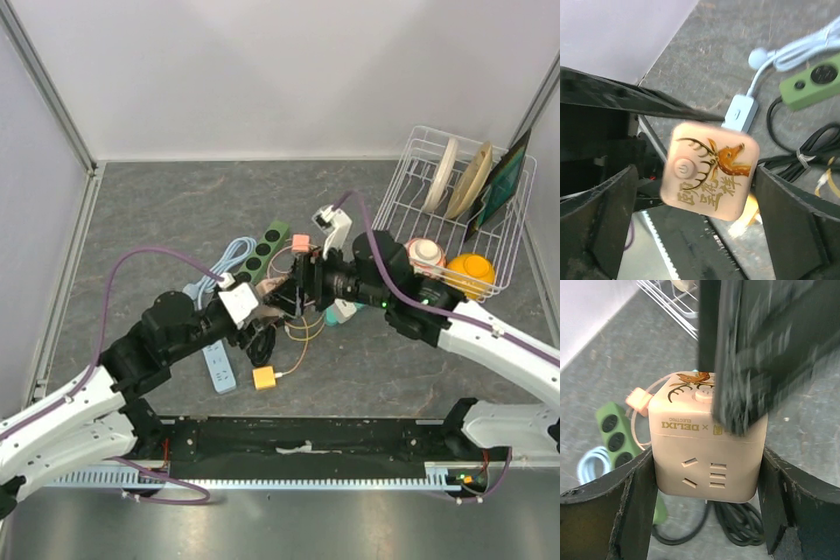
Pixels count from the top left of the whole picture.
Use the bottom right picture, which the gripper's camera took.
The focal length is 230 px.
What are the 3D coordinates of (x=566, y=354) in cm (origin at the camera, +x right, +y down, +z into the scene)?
(-35.3, -17.3, 61.6)

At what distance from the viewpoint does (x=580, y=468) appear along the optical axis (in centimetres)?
38.9

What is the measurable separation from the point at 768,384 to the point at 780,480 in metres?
0.045

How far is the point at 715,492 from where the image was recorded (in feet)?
0.391

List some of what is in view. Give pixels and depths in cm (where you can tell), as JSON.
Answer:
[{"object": "cube socket", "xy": [707, 449], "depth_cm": 10.7}, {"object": "black cord", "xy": [738, 520]}]

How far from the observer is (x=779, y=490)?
94mm

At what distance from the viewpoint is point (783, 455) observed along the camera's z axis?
13.57 inches

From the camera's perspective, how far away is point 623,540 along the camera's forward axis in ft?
0.274

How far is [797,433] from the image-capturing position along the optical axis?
0.354m

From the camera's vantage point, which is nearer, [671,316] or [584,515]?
[584,515]

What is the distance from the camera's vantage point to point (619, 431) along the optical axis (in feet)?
1.354

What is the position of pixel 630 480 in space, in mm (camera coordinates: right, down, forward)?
(-28, 24, 92)

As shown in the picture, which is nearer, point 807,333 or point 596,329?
point 807,333

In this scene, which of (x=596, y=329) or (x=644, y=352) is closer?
(x=644, y=352)

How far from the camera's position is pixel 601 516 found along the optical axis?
0.224 feet

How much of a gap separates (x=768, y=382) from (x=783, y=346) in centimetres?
1.1

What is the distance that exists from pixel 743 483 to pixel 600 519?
0.069 m

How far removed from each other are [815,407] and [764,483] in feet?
0.974
